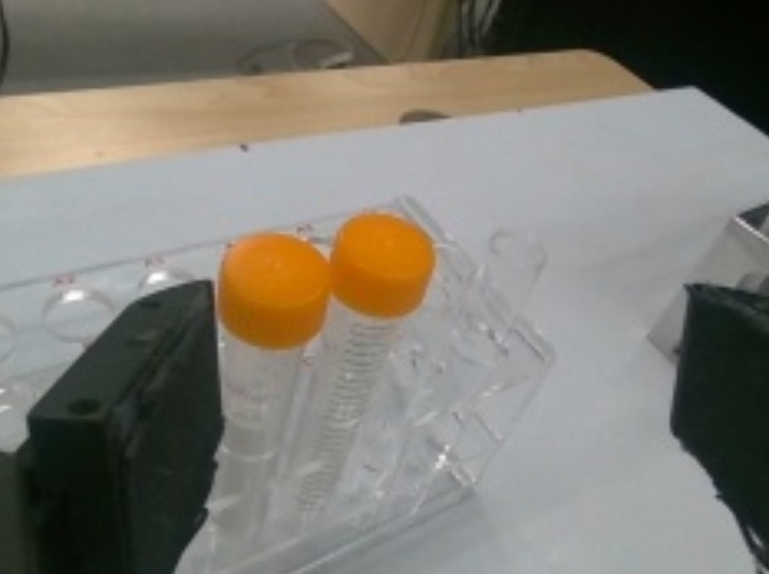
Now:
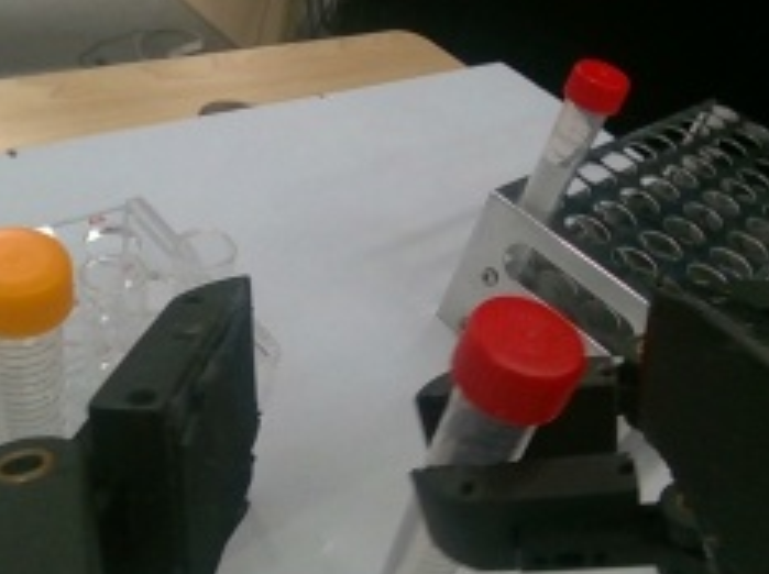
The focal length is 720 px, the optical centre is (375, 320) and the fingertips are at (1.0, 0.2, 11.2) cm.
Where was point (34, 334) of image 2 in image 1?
[391, 316]
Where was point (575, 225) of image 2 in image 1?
out of view
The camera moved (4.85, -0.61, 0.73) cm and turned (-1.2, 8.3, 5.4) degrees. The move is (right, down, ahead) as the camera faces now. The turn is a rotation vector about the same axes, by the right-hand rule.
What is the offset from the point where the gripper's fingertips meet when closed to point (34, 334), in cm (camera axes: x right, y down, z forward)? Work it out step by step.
Match in image 1: (391, 316)
Lens distortion: small
Corrected for the turn = (391, 316) rotated by (1.2, -8.3, -5.4) degrees = (285, 304)
Shift in x = 285 - 34 = 251 px
Pixels from centre = 285 - 375 = -90 px
Depth = (focal length * move right - pixels from centre * move ahead) / shift = (720 * 4.85 - (-90) * 0.73) / 251 = (3492 - (-65.7)) / 251 = 3557.7 / 251 = 14.2 cm
Right of the camera = (x - centre x) * depth / focal length = (34 - 375) * 14.2 / 720 = -6.7 cm
Down from the camera = (y - centre y) * depth / focal length = (334 - 320) * 14.2 / 720 = 0.3 cm
From the fingertips = (right, down, depth) - fingertips = (-6.7, 0.3, 14.2) - (1.0, 0.2, 11.2) = (-7.7, 0.1, 3.0) cm
Between the fingers? no
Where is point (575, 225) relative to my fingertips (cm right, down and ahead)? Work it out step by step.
Match in image 1: out of view, so can't triangulate
Depth: about 29.9 cm
Right of the camera = (x - centre x) * depth / focal length = (575 - 375) * 29.9 / 720 = 8.3 cm
Down from the camera = (y - centre y) * depth / focal length = (225 - 320) * 29.9 / 720 = -3.9 cm
From the fingertips = (right, down, depth) - fingertips = (8.3, -3.9, 29.9) - (1.0, 0.2, 11.2) = (7.3, -4.1, 18.7) cm
Between the fingers? no
